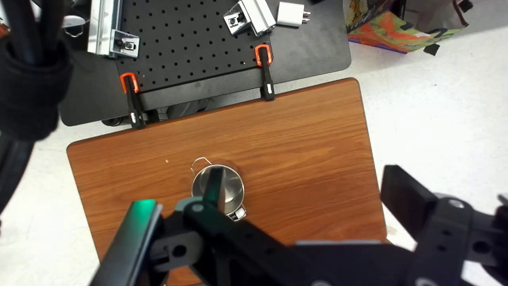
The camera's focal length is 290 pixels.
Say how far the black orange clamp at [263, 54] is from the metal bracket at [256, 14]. ~7 centimeters
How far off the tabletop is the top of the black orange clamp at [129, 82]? ~2 centimeters
